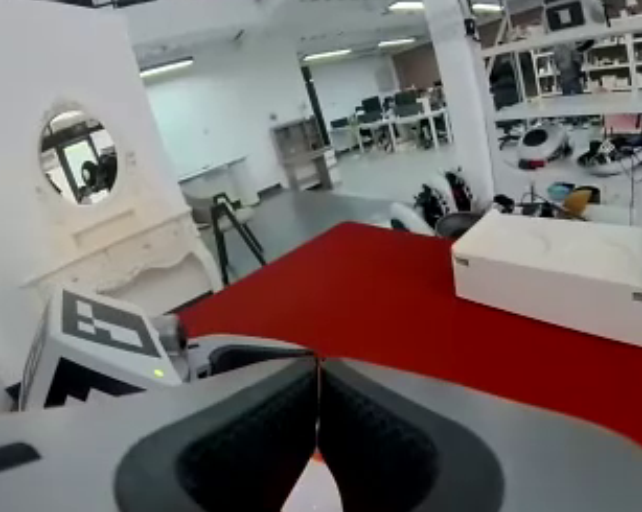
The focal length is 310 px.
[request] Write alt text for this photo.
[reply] A gripper's dark fingertips meet in front of a red tabletop with a white box on it, in a bright, cluttered workspace.
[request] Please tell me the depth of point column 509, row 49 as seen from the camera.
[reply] 1.49 metres
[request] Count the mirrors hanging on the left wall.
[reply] There is one mirror on the left wall.
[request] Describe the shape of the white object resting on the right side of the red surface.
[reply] A rectangular box
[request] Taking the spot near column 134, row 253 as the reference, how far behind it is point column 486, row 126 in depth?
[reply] 0.35 metres
